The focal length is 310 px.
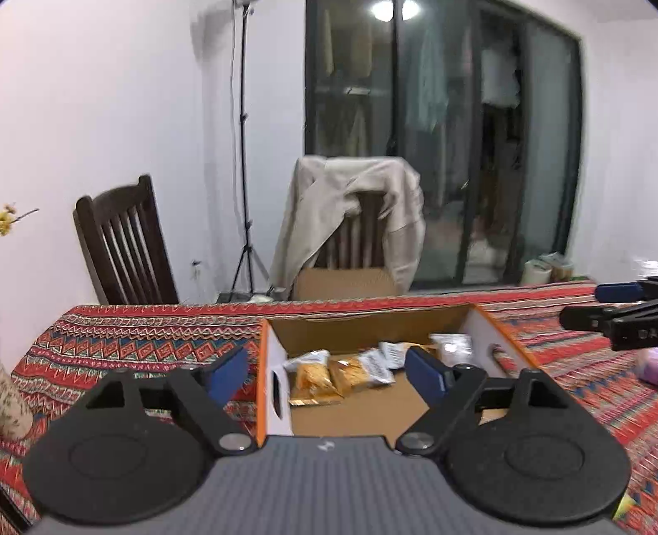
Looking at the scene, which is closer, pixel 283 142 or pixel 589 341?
pixel 589 341

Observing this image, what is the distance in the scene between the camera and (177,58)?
105.7 centimetres

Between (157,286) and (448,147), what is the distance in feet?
7.239

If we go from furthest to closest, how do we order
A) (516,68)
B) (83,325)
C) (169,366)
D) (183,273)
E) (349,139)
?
(516,68)
(349,139)
(183,273)
(83,325)
(169,366)

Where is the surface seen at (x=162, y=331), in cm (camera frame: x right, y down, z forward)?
(-29.3, 11.2, 48.4)

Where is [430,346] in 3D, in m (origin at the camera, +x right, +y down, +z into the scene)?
(0.158, 0.123, 0.455)

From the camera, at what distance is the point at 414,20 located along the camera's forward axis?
1.555 meters

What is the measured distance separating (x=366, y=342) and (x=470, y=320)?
0.561ft

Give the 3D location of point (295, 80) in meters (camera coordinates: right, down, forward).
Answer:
(-0.192, -1.071, 1.552)

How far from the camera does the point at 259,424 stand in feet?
0.824

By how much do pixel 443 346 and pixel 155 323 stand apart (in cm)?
49.6

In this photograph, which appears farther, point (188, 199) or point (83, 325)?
point (188, 199)

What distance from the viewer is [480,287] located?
7.304ft

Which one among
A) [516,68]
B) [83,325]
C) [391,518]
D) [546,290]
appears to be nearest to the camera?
[391,518]

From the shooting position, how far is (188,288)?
140.1cm

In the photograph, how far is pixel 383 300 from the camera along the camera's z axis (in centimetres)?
60.2

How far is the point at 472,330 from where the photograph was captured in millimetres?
446

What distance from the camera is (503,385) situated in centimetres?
8.3

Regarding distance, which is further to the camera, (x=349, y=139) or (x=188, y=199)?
(x=349, y=139)

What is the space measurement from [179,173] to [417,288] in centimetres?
169.7

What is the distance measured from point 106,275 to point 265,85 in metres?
1.367

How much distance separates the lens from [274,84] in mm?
1520

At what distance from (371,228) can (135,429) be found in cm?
121.7
